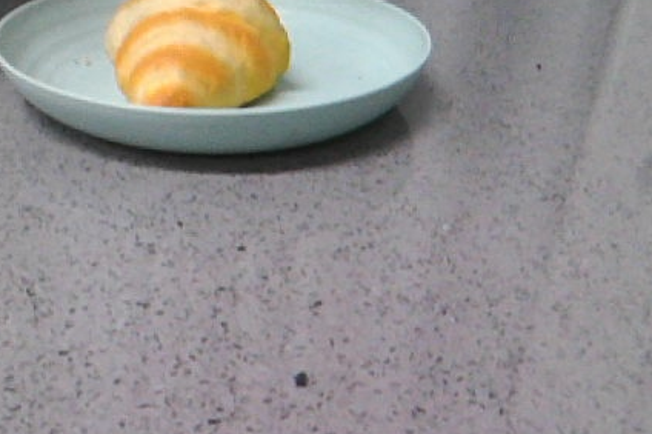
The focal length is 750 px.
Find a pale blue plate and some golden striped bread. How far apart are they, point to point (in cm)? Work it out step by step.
Pale blue plate: at (362, 50), depth: about 39.4 cm
Golden striped bread: at (197, 39), depth: about 31.4 cm
Offset across the image: about 8.0 cm
Depth offset = 39.4 - 31.4 = 8.0 cm
Total distance = sqrt(offset across the image^2 + depth offset^2) = sqrt(8.0^2 + 8.0^2) = 11.3 cm
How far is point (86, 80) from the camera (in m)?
0.361
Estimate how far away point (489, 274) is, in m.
0.243
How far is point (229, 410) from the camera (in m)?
0.191
